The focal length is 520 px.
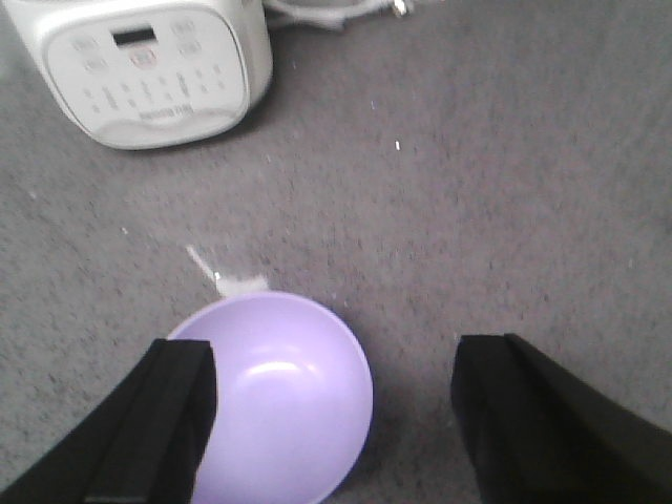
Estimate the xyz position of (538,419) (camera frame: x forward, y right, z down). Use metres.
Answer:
(0.086, 0.033, 0.030)

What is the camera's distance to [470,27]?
0.59 metres

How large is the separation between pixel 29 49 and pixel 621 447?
0.46 m

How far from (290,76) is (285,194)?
0.17m

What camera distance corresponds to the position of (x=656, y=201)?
43.6 cm

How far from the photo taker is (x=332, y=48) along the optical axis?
0.58m

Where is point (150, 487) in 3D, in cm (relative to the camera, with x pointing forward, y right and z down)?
(7.2, -2.6, 3.5)

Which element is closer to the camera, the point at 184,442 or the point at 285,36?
the point at 184,442

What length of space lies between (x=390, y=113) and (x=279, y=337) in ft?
0.89

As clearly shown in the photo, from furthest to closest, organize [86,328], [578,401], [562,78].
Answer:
[562,78]
[86,328]
[578,401]

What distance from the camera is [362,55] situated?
1.880 ft

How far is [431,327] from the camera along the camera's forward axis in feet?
1.24

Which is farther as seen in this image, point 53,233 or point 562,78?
point 562,78

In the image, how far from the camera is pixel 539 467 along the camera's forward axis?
7.6 centimetres

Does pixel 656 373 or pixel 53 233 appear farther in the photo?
pixel 53 233

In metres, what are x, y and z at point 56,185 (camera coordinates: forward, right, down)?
(0.479, -0.259, -0.045)

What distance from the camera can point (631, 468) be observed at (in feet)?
0.22

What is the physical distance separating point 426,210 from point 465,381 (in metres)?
0.34

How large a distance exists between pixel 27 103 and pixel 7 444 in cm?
36.5

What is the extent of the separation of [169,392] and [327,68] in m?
0.51

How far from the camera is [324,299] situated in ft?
1.30

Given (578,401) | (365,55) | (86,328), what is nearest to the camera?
(578,401)

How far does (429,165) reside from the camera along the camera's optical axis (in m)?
0.47
